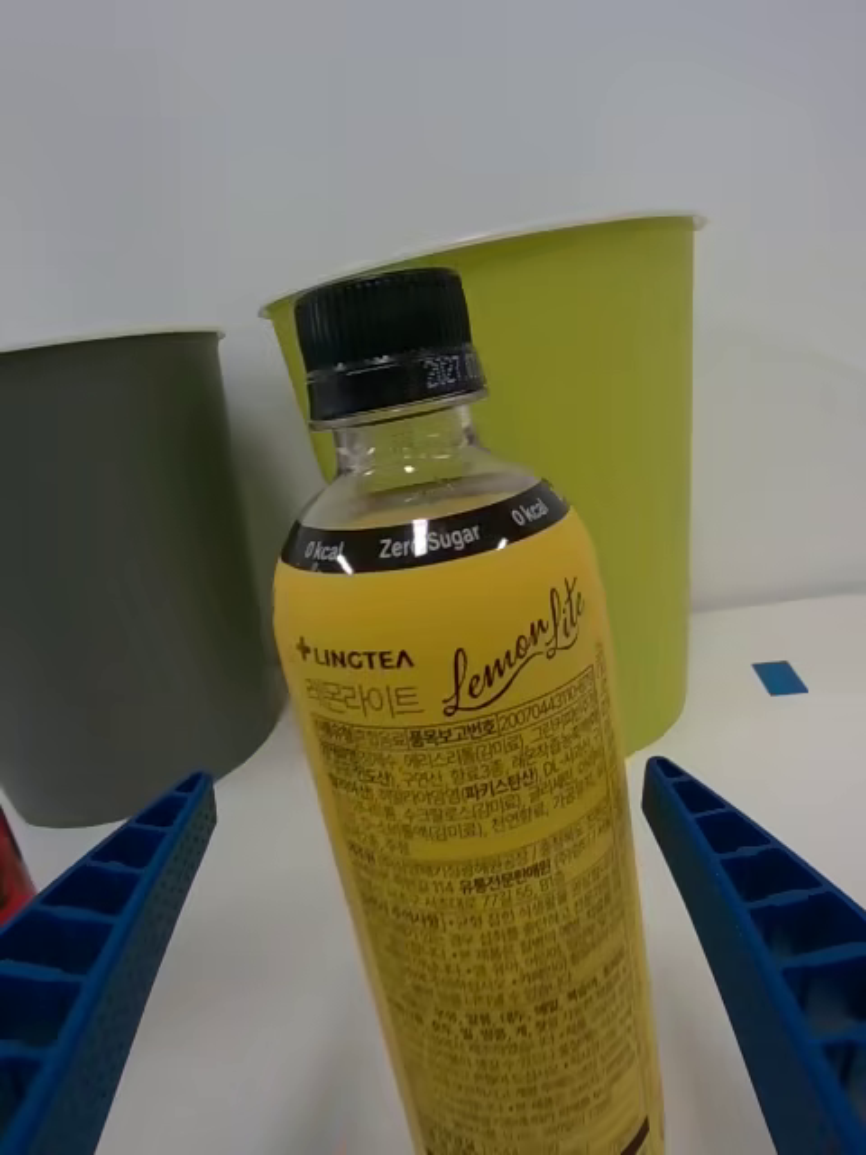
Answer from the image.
If the camera rolled a half turn around its lens axis, which side of the image would the light green bin at [587, 363] be on, left or right?
left

Does dragging the gray bin at [130, 623] rightward take it away from the middle of the image?
no

